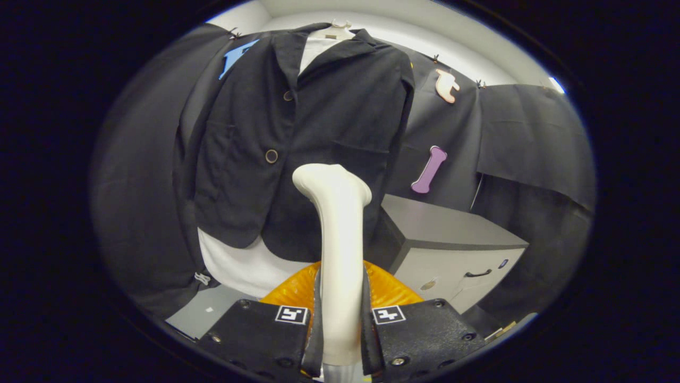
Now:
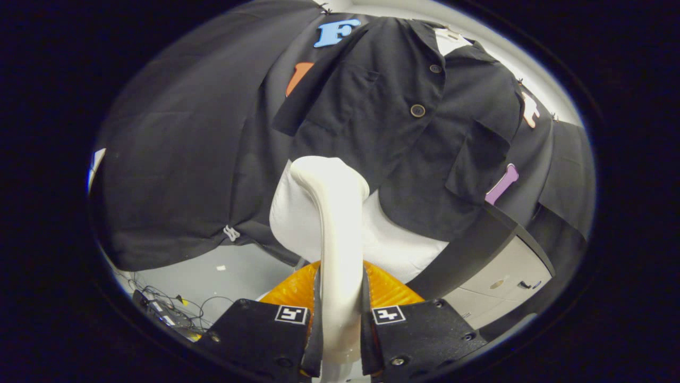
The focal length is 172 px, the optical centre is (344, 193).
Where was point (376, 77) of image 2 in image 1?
[232, 131]
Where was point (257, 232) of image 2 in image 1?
hidden
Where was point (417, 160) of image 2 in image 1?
[285, 204]
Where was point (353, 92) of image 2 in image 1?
[217, 156]
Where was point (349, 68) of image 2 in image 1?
[211, 130]
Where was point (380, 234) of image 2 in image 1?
[285, 269]
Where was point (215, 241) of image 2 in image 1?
[193, 288]
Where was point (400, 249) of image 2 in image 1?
hidden
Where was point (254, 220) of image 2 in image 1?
hidden
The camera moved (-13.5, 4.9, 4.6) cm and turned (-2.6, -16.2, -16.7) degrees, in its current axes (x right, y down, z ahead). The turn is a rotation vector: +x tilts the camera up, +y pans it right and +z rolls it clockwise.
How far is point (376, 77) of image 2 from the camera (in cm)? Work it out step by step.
Match in image 1: (232, 131)
Lens distortion: too large to triangulate
Depth by eye ≈ 22.2 cm
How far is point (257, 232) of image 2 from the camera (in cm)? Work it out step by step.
Match in image 1: hidden, so can't triangulate
Depth by eye ≈ 115.1 cm
